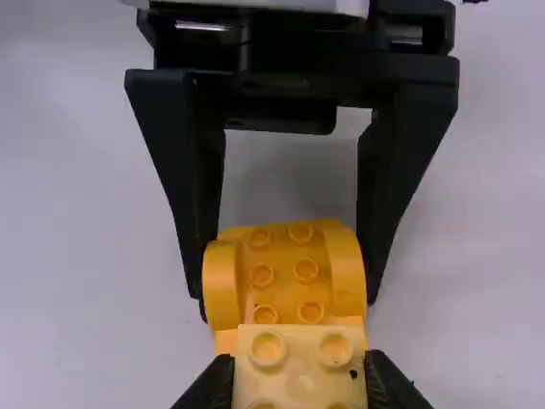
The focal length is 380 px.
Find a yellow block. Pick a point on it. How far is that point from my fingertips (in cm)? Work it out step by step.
Where the fingertips would meet: pixel (303, 374), depth ~ 9.5 cm
Yellow block: pixel (296, 272), depth ~ 12.6 cm
Forward = object depth - fingertip depth = 12.6 - 9.5 = 3.1 cm
Right of the fingertips ~ -0.2 cm
Down from the fingertips ~ -2.3 cm
Distance = sqrt(forward**2 + right**2 + down**2) = sqrt(3.1**2 + (-0.2)**2 + (-2.3)**2) = 3.9 cm
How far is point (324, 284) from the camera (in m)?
0.127
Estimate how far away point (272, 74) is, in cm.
11.1
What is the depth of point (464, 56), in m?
0.249
